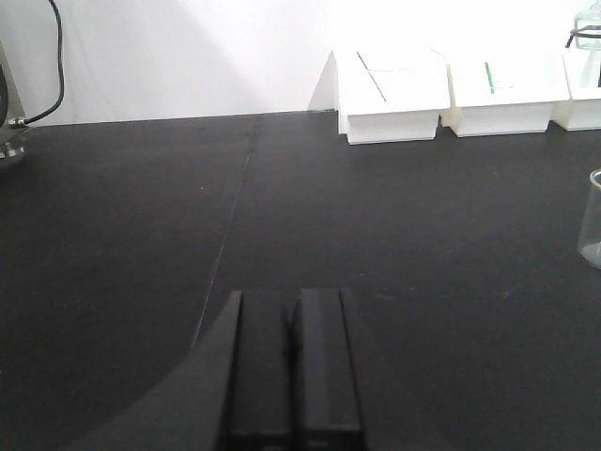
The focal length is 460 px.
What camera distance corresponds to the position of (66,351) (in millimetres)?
352

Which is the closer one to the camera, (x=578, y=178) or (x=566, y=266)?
(x=566, y=266)

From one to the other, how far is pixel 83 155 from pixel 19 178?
10.2 centimetres

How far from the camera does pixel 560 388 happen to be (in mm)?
290

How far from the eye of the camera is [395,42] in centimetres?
85.3

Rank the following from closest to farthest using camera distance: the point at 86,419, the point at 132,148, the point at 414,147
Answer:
1. the point at 86,419
2. the point at 414,147
3. the point at 132,148

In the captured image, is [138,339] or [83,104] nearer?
[138,339]

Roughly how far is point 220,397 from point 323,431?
0.017 meters

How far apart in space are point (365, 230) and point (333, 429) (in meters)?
0.413

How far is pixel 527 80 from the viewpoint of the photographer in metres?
0.658

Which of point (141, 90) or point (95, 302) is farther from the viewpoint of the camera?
point (141, 90)

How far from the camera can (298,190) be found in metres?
0.580

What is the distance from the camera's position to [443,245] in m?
0.441

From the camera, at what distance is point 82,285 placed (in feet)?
1.407

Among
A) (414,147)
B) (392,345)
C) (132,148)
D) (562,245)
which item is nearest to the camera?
(392,345)

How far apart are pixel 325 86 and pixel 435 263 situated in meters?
0.538

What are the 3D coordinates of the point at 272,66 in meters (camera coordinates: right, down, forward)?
(-0.031, -0.257, 0.863)

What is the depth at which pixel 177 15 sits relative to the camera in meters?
0.830

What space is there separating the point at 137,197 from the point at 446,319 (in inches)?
16.10

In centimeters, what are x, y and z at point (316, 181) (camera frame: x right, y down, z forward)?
(3.5, -2.9, 59.6)

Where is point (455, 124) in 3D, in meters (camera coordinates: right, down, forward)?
(0.248, -0.119, 0.693)

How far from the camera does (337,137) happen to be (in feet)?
2.420

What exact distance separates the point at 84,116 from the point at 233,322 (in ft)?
3.028
